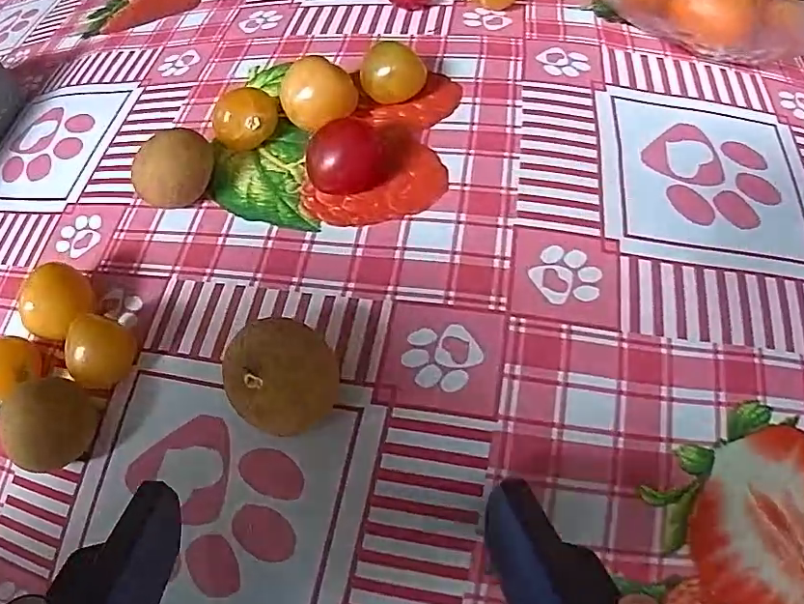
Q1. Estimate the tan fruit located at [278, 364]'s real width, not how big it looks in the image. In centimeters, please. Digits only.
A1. 2.5

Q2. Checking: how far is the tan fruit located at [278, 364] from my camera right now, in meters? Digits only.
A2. 0.127

